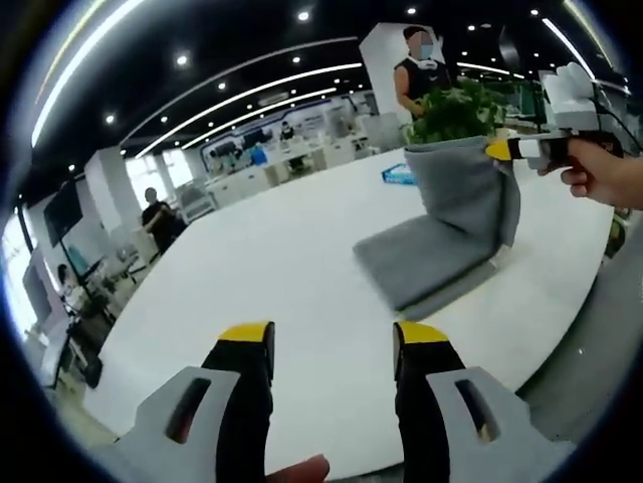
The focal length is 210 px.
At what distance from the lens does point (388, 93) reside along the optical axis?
9.828 ft

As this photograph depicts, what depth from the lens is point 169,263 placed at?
0.661 meters

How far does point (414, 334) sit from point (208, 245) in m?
0.776

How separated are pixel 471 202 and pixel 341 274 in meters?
0.242

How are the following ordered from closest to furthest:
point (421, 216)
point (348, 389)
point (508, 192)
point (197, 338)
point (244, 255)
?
1. point (348, 389)
2. point (508, 192)
3. point (197, 338)
4. point (421, 216)
5. point (244, 255)

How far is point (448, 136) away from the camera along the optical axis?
19.94 inches

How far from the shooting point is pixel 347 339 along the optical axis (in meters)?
0.235

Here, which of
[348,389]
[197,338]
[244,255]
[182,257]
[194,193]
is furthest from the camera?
[194,193]

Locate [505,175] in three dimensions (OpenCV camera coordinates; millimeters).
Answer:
(237, -78, 208)

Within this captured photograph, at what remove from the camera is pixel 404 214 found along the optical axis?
1.588ft

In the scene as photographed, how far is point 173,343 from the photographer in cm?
27.4

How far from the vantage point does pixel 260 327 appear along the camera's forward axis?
9.2 cm

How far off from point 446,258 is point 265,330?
0.944ft

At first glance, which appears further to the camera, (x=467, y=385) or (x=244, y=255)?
(x=244, y=255)

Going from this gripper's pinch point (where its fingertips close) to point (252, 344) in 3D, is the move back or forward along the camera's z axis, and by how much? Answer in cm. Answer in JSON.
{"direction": "back", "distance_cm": 4.5}

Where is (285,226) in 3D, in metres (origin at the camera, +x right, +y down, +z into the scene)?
(-0.133, -0.020, 0.627)

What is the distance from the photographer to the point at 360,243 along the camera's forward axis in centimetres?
41.0

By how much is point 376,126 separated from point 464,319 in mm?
2567

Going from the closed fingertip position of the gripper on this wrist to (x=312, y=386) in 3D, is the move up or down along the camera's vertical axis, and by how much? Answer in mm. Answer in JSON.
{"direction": "down", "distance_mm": 113}

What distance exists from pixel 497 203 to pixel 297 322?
33.9 cm

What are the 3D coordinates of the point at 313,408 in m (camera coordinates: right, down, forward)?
(-0.017, 0.175, 0.161)

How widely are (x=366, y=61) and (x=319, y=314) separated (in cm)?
443.1

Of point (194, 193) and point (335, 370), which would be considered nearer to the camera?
point (335, 370)

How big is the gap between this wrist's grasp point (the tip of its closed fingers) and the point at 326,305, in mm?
183

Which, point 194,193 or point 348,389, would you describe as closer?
point 348,389

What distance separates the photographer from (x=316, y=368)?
0.677 feet

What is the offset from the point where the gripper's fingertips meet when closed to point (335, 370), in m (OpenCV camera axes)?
(0.007, 0.099, 0.074)
